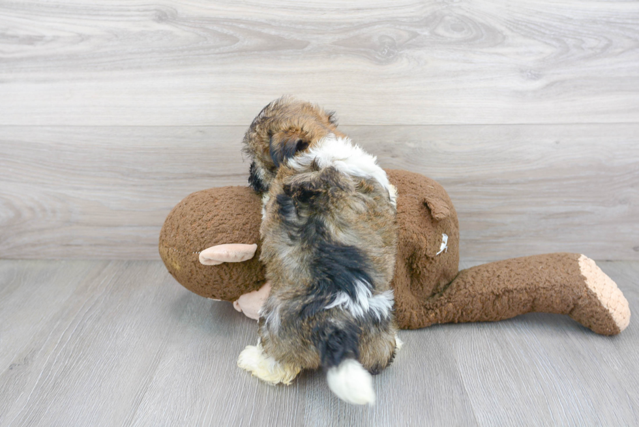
Let me know whether the brown plush toy located at column 416, row 265 is farther from the camera than 40 cm. Yes or no?
=> Yes.
Along the viewing direction, how far away is point column 4, row 313 (centimetres)? Just the number.
=> 62.0
What distance separates point column 255, row 291 from the camera (centimetres)? Just the number.
=> 55.9
Camera distance of point column 469, row 69 (centimetres)? Just the number.
=> 63.4
How far from the camera would you say point column 116, row 43 is (centimetres)? Just the number.
=> 63.8
Quick check: how far is the brown plush toy located at column 416, row 265 from point column 469, row 69 (centimetres)? Just the number.
=> 23.9
